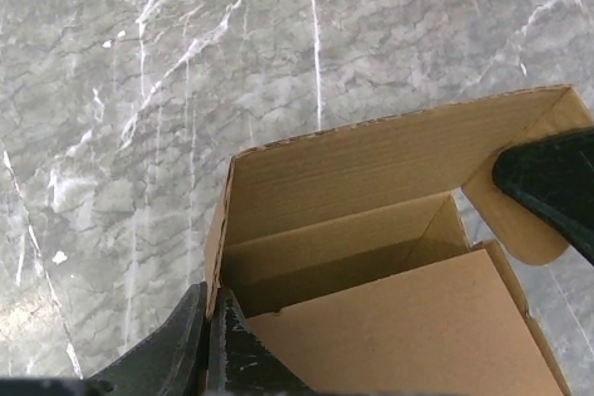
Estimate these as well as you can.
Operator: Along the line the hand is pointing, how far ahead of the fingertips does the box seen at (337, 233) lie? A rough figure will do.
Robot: Ignoring sideways offset, the box seen at (337, 233) is ahead of the fingertips along the approach axis by 0.04 meters.
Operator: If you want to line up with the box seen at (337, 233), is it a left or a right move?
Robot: The side of the gripper that the box seen at (337, 233) is on is the right.
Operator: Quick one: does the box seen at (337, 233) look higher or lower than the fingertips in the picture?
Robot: In the picture, the box seen at (337, 233) appears higher than the fingertips.
